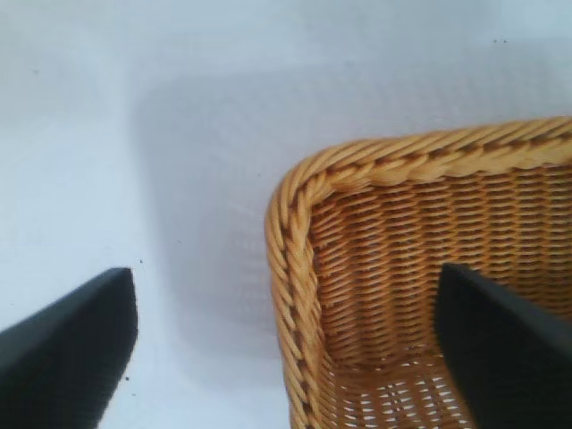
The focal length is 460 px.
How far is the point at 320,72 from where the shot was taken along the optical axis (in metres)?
0.26

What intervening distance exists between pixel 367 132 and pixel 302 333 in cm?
12.0

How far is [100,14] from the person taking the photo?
0.829ft

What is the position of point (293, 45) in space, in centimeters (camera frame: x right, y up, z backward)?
(0.2, 9.0, -26.5)

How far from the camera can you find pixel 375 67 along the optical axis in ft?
0.83

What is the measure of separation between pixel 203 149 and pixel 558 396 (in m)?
0.23

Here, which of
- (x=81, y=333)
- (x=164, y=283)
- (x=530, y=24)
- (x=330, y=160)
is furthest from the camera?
(x=164, y=283)

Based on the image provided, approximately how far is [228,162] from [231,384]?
148 mm

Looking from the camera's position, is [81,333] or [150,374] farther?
[150,374]

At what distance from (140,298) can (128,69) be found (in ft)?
0.45

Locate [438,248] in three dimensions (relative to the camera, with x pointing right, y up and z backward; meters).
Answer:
(0.091, -0.029, -0.285)

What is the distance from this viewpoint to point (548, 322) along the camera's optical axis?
9.0 cm

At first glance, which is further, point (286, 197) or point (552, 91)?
point (552, 91)

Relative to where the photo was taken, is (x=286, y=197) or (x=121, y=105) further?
(x=121, y=105)

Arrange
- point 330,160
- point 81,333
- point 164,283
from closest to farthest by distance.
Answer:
1. point 81,333
2. point 330,160
3. point 164,283

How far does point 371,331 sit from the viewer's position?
291mm

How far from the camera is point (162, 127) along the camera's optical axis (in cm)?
26.9

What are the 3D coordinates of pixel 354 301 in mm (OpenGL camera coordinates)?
(39, -61, -284)

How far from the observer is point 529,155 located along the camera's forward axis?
0.22 meters

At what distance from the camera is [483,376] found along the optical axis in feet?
0.33

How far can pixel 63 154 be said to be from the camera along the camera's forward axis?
26.2cm

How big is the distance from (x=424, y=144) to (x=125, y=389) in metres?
0.24

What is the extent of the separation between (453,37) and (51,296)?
27.0cm
